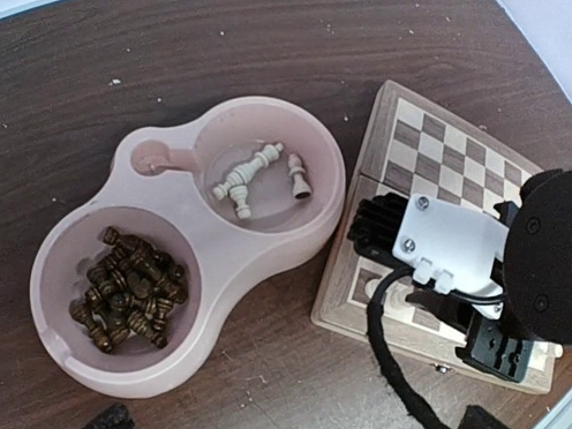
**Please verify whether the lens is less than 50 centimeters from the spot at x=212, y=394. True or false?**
True

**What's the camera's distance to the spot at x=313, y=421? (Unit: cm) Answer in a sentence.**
Measured from the camera, the spot at x=313, y=421 is 29.5 centimeters away.

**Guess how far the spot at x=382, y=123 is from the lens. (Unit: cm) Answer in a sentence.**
The range from the camera to the spot at x=382, y=123 is 39.5 centimeters.

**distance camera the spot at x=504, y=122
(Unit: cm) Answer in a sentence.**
The z-distance from the camera to the spot at x=504, y=122 is 49.4 centimeters.

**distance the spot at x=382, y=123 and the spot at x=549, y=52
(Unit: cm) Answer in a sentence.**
The 3D distance between the spot at x=382, y=123 and the spot at x=549, y=52 comes to 57.3 centimeters.

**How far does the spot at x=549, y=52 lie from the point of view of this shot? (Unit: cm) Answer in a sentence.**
The spot at x=549, y=52 has a depth from the camera of 64.3 centimeters.

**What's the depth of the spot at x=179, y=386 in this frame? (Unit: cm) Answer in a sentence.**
The camera depth at the spot at x=179, y=386 is 28.2 centimeters.

